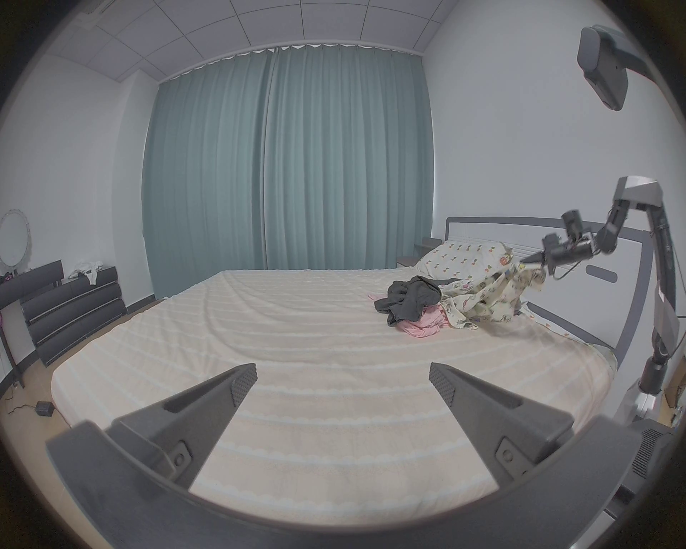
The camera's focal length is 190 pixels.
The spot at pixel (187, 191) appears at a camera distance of 1.48 meters.
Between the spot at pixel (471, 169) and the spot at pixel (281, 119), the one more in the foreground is the spot at pixel (471, 169).
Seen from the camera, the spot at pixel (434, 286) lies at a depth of 0.70 meters.
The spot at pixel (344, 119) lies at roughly 1.44 meters from the camera.
